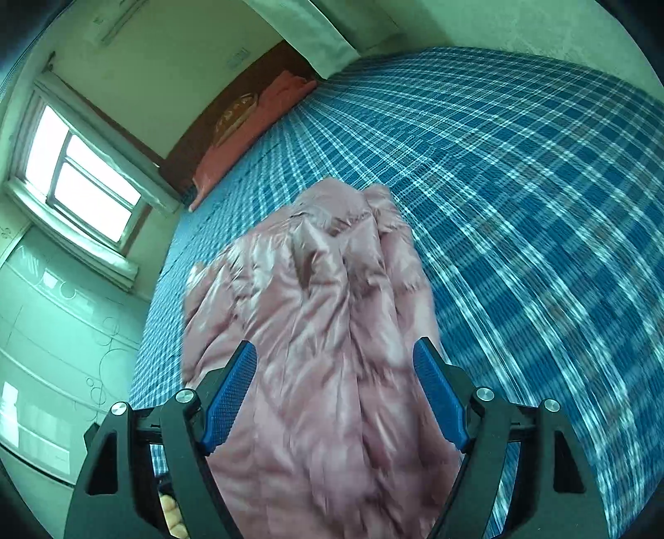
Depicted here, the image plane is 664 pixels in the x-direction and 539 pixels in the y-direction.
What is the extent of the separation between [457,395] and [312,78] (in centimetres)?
168.4

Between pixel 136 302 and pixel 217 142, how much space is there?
192.8 centimetres

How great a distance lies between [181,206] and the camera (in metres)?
1.60

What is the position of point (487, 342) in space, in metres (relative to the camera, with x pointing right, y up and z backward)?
(0.107, -0.045, -0.151)

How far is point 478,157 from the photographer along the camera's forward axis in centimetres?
22.6

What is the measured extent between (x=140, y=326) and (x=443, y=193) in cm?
272.3

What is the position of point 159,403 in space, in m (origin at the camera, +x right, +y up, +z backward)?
(-0.416, -0.296, -0.437)

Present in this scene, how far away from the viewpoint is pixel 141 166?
1.31 meters

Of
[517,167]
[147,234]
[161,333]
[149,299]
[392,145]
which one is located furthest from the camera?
[149,299]

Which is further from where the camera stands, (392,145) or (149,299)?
(149,299)

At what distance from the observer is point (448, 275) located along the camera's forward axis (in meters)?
0.20

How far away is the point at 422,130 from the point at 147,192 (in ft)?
6.17

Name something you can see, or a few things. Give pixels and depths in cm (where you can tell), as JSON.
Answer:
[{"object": "bright window", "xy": [79, 174]}, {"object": "dark wooden headboard", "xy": [233, 120], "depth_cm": 112.6}, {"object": "plaid cover", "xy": [518, 207], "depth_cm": 17.4}]

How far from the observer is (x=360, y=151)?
15.22 inches

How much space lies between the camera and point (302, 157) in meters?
0.53

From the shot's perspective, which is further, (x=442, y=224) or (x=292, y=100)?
(x=292, y=100)

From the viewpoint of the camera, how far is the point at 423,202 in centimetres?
24.8

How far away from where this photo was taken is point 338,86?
0.77m
